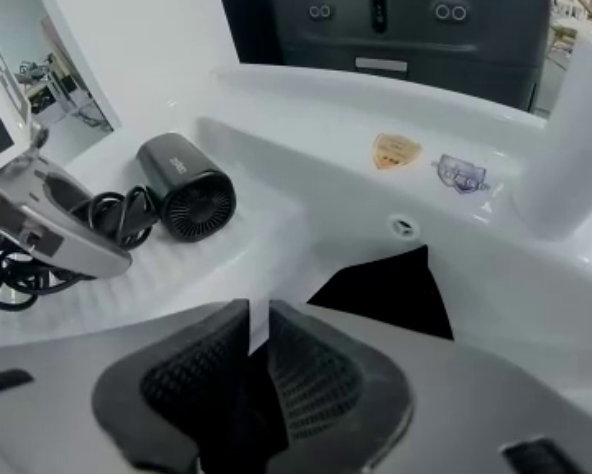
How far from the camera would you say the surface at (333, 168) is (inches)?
It's roughly 7.6 in from the lens.
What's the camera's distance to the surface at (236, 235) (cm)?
22.6 cm.
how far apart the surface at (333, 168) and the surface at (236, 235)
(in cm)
~10.6 cm
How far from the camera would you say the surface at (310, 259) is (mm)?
That's 280 mm.
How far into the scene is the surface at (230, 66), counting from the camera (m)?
Close to 0.305 m.
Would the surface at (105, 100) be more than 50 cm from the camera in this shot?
no
